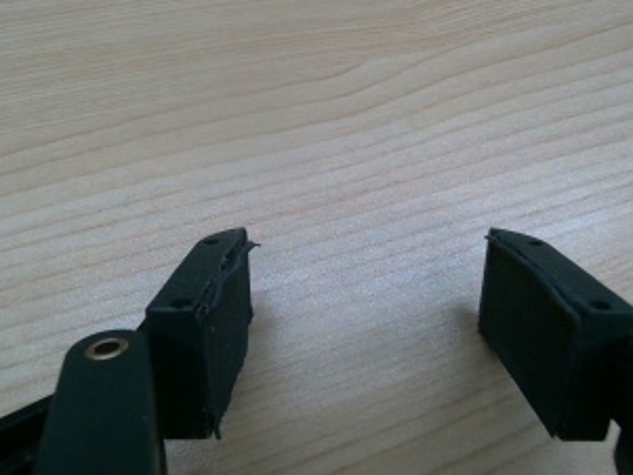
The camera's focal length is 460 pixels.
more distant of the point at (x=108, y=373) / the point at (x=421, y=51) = The point at (x=421, y=51)
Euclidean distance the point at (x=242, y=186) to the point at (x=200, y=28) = 7.4 cm
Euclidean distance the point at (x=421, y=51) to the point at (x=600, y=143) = 6.5 cm
